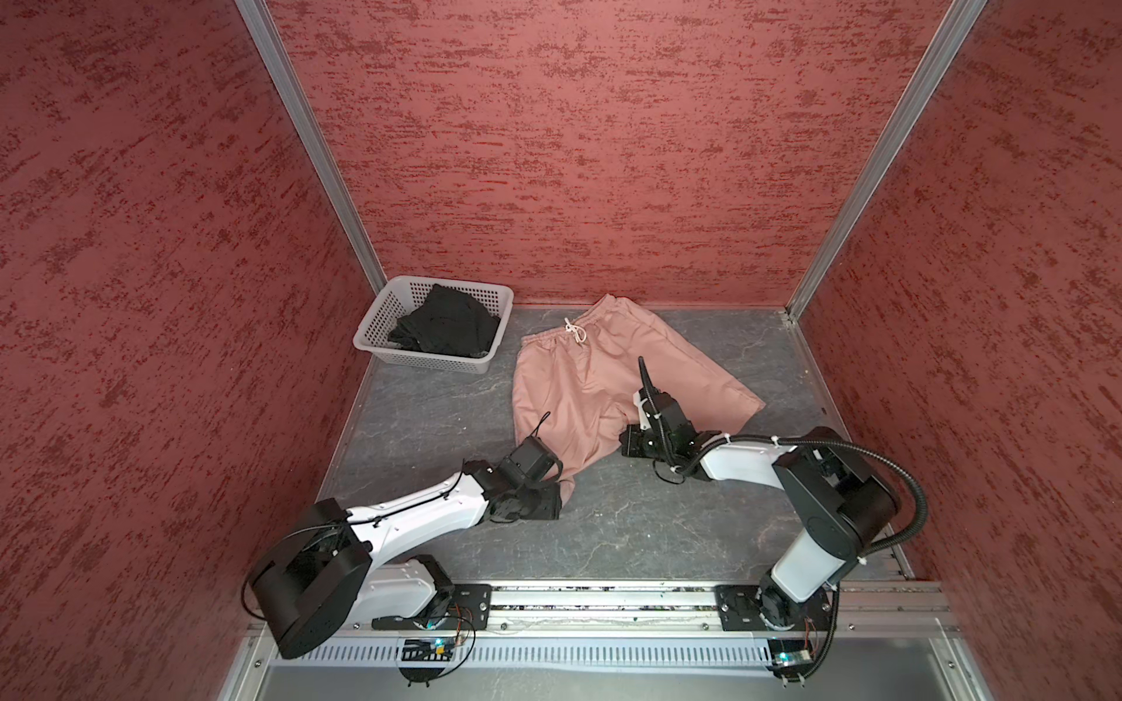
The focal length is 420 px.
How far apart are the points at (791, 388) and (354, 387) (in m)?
1.120
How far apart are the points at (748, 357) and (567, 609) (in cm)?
74.9
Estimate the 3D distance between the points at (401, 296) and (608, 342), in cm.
58.4
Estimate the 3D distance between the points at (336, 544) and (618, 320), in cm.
87.1
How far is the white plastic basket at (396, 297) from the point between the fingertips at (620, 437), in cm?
71.4
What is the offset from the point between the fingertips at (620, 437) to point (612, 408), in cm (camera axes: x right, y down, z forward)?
-1.7, -6.0, 3.1
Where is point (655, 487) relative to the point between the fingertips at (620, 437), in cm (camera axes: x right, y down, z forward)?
6.9, 9.7, -5.1
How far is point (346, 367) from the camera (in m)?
1.038
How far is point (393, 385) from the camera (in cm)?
106.1
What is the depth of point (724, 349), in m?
1.152
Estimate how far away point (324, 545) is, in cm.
46.6
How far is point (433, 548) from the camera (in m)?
0.823
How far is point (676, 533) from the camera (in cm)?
83.9
